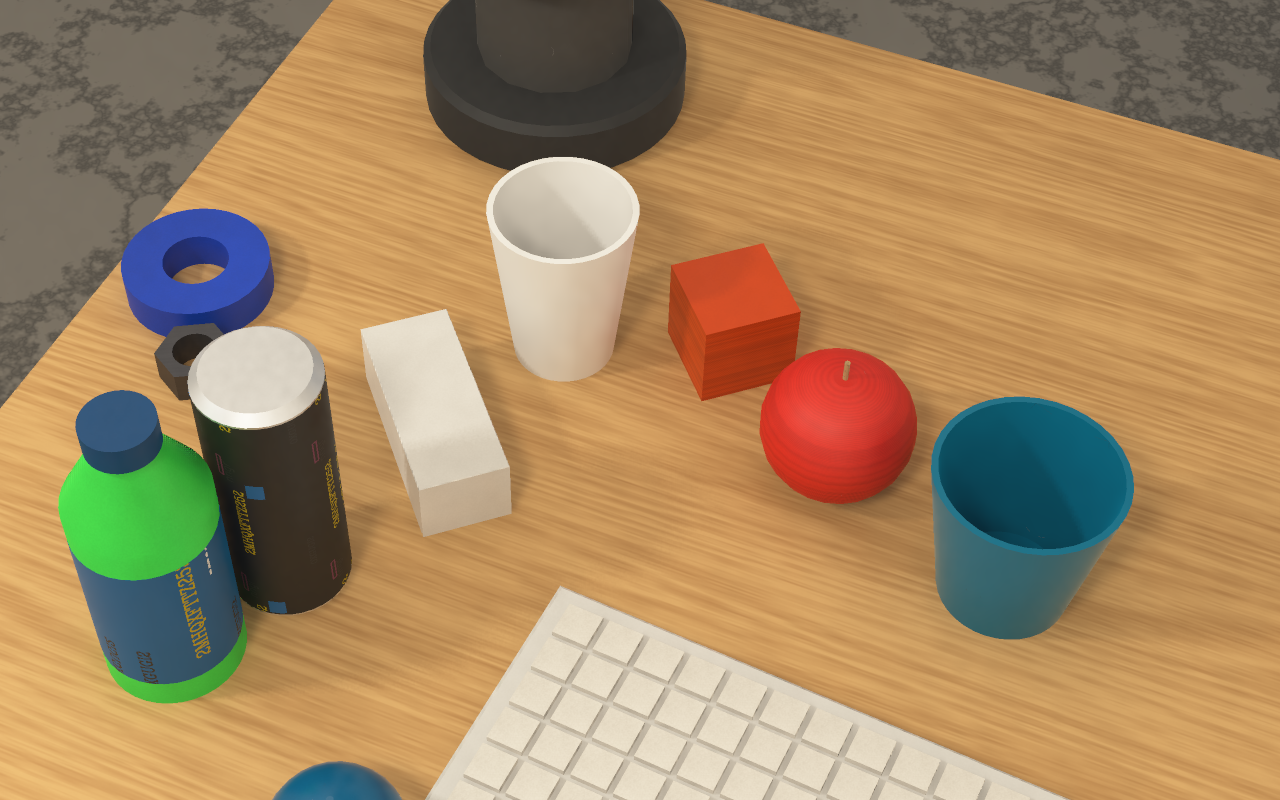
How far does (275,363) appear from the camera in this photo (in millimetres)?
792

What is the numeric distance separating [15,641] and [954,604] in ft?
1.317

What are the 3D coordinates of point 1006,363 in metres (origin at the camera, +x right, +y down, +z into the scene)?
(0.177, -0.018, 0.981)

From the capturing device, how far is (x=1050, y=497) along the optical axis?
88.8 cm

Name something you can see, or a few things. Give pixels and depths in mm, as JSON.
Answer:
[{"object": "cup", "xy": [1026, 501], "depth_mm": 896}, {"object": "cube", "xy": [732, 320], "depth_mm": 931}]

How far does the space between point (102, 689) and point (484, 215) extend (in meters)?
0.321

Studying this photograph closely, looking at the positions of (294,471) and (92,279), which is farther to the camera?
(92,279)

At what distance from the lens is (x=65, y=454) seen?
93.1 centimetres

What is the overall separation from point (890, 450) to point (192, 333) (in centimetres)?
33.3

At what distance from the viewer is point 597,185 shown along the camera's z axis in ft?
3.078

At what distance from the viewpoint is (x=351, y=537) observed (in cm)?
90.4

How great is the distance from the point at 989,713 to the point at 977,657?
0.028 meters

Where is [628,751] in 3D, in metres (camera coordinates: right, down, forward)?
(-0.005, 0.141, 0.818)

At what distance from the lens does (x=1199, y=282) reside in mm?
1019

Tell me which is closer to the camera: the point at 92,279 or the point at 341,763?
the point at 341,763

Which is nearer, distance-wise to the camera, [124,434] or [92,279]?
[124,434]

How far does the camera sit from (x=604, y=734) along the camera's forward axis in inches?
32.38

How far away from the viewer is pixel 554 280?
901 mm
